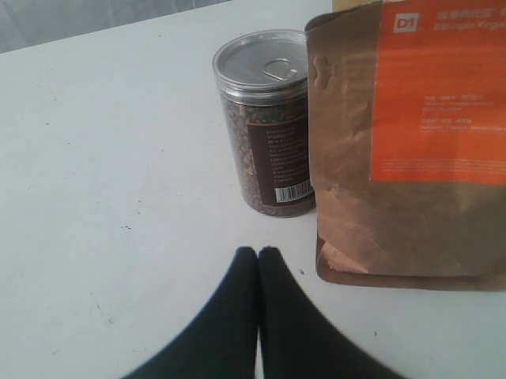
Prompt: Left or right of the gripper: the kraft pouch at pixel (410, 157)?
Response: right

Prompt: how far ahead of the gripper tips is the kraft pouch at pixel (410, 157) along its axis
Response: about 0.083 meters

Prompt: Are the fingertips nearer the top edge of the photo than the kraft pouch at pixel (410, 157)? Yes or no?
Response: no

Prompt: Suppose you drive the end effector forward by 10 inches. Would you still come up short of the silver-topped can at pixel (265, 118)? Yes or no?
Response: no

